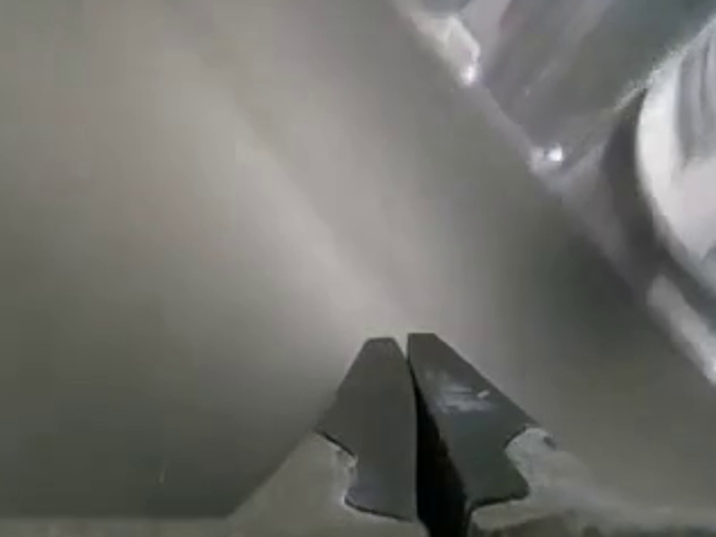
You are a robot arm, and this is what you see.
### In this picture, how far from the camera is the surface at [275, 495]? Give it in mm. Digits only.
63

### How far back from the lens is the surface at [467, 465]? Give it in mm. Digits only.
69

### The surface at [465, 372] is how far from the camera? Give it in mm. Digits only.
92

### Give me the range from the camera to the surface at [486, 486]. Give it in mm. Digits only.
65

### How far is the surface at [293, 420] from me, looking through this camera? Give it in mm. Digits only.
138

### In terms of depth, which comes first from the camera: the surface at [445, 420] or the surface at [640, 479]?
surface at [445, 420]

### Distance between the surface at [640, 479] and the surface at [467, 465] please
Give it in mm. Digits only.
92

